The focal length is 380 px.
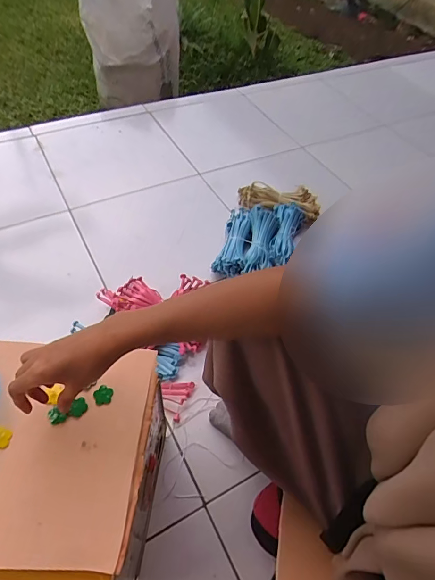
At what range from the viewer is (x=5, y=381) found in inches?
17.97

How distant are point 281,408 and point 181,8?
2.353 m

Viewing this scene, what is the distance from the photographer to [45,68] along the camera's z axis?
191.1 cm

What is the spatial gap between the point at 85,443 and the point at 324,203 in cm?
117.8

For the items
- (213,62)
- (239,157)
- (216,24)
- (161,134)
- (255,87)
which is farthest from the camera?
(216,24)

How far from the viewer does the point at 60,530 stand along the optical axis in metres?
0.381

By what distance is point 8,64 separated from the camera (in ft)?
6.235

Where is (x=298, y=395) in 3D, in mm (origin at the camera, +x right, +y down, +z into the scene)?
(86, 112, 401)

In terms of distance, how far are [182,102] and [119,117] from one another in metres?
0.230

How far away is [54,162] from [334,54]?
6.189ft

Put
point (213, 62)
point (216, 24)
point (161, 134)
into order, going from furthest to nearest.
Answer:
point (216, 24) > point (213, 62) > point (161, 134)

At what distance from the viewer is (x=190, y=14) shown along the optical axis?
6.847 ft

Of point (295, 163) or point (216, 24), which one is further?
point (216, 24)

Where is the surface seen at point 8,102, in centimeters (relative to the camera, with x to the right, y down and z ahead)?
(-95.1, -85.4, 172.1)

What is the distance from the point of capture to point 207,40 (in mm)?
1895

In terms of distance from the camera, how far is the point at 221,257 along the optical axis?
33.15 inches

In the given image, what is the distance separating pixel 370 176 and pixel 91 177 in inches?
35.39

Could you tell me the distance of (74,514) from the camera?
1.285 feet

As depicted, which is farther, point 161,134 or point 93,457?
point 161,134

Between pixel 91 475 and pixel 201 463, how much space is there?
27.7 centimetres

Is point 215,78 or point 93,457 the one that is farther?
point 215,78

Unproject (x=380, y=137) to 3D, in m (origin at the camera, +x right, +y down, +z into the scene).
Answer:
(0.535, -0.501, 1.240)

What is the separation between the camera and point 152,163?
3.942 ft
